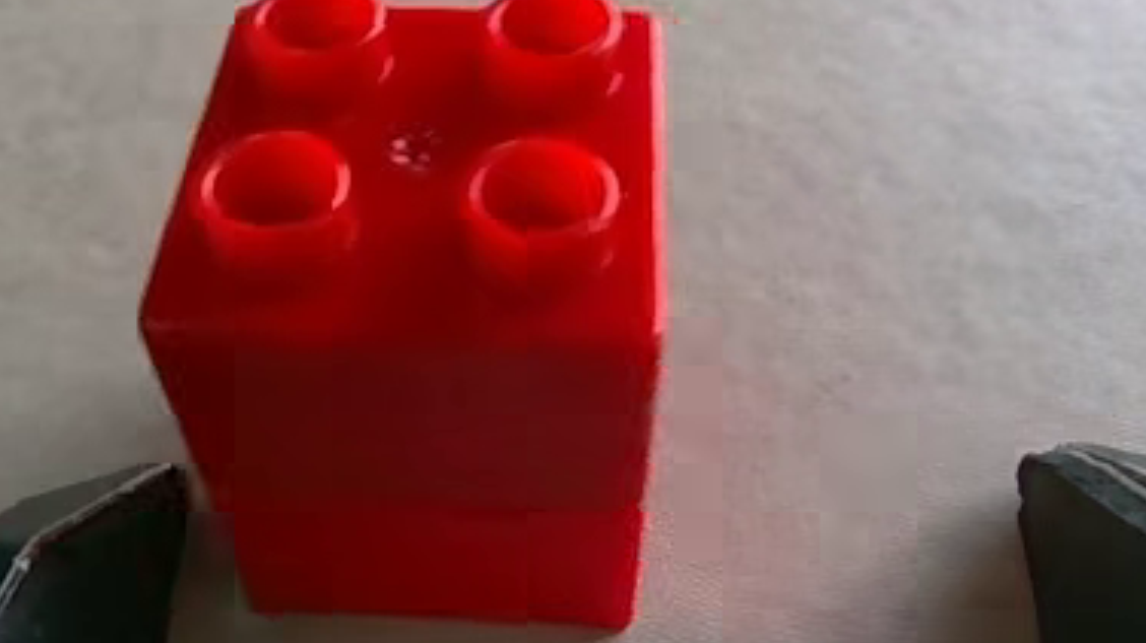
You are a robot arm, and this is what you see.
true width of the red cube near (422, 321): 32 millimeters
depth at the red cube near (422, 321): 74 millimeters
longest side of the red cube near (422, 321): 46 millimeters
